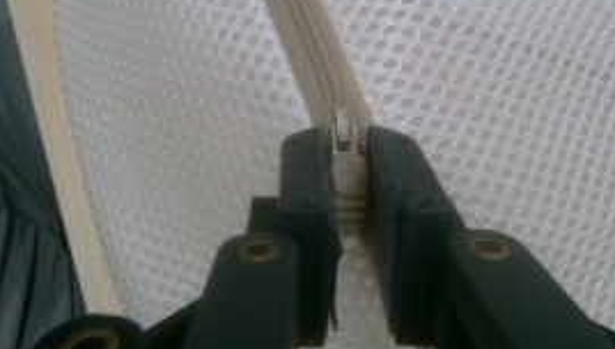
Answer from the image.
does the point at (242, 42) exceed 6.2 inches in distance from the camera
no
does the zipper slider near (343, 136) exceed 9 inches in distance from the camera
no
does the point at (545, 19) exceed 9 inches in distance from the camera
no
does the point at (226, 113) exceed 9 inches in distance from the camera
no
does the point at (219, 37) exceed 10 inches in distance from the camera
no
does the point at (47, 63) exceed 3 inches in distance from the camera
yes
